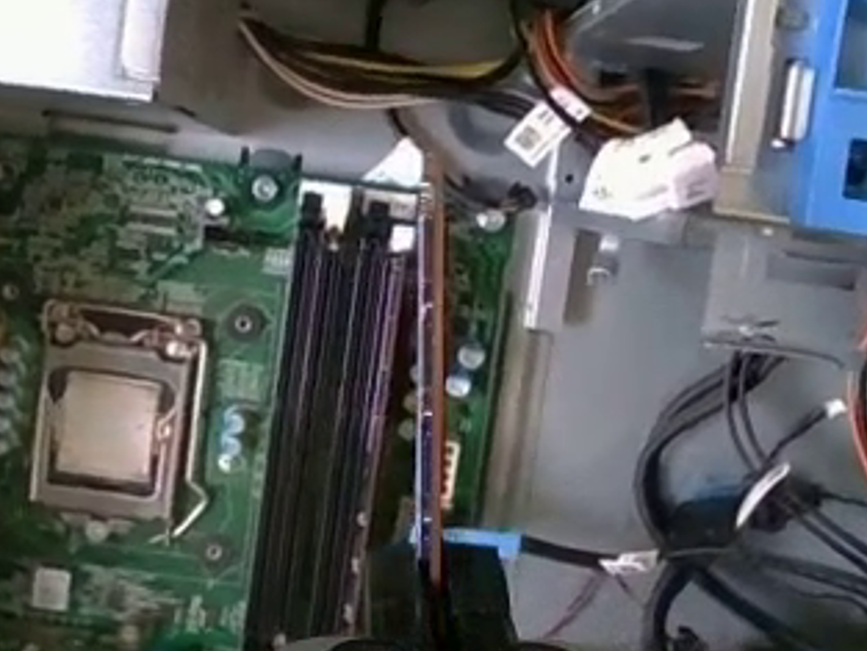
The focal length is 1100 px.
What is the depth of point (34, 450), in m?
0.35
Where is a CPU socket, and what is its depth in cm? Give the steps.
Pixel: (126, 375)
Edge pixels: (111, 517), (129, 310)
Span in pixels = √((129 − 111)² + (517 − 310)²) = 208 px
Real span ≈ 6.6 cm
Depth = focal length × real span / span in pixels = 1100 × 6.6 / 208 = 34.9 cm
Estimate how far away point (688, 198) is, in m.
0.23
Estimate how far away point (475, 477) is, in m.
0.36
